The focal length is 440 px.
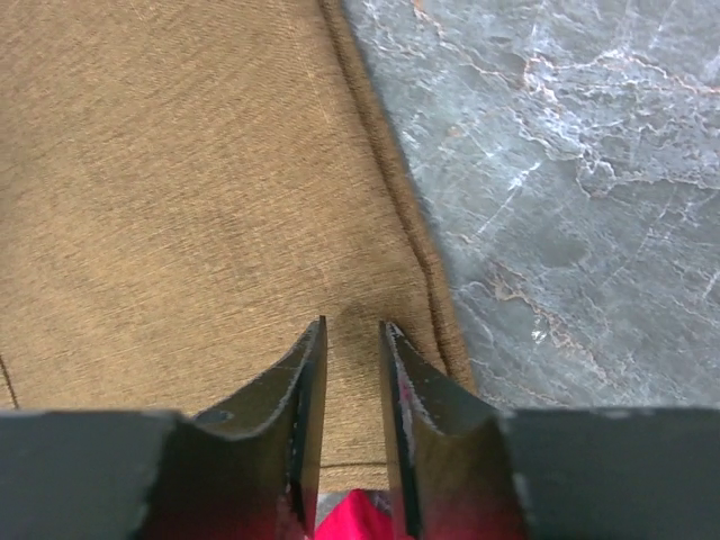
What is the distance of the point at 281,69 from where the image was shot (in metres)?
0.152

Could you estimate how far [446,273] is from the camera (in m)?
0.152

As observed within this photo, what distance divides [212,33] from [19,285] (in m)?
0.159

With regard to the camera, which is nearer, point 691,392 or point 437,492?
point 437,492

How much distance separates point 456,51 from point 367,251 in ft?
0.231

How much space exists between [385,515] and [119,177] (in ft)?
0.572

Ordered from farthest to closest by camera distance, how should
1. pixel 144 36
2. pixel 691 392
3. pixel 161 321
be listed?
pixel 161 321 > pixel 144 36 > pixel 691 392

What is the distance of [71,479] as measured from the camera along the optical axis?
0.031 meters

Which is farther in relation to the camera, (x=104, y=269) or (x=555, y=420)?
(x=104, y=269)

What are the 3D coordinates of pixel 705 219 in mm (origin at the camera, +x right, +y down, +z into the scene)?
(101, -15, 126)

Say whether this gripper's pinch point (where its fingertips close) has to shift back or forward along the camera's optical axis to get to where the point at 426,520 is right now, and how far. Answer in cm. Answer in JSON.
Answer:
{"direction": "back", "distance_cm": 7.5}

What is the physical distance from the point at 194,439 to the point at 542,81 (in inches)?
5.41

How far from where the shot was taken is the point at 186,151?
0.171 meters

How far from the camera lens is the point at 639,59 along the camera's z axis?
12.4cm

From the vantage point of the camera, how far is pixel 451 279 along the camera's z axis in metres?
0.152

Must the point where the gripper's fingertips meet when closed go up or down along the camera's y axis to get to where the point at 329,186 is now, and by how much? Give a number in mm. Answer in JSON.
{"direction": "up", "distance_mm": 50}

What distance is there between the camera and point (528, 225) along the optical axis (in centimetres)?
14.1

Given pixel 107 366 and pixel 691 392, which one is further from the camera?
pixel 107 366

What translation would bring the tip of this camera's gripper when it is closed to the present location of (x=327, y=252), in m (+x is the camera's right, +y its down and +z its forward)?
(-0.009, -0.027, 0.010)

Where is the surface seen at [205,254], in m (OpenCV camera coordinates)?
(-0.062, -0.007, 0.180)

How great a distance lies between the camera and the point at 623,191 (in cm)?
13.1

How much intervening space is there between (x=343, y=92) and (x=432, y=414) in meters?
0.112

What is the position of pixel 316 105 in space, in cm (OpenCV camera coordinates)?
(-1.4, -5.7, 15.0)

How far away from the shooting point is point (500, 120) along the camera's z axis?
0.454ft

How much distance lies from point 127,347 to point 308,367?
130 mm

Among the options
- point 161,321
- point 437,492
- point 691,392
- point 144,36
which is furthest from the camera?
point 161,321

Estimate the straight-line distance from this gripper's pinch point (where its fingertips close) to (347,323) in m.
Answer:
0.013
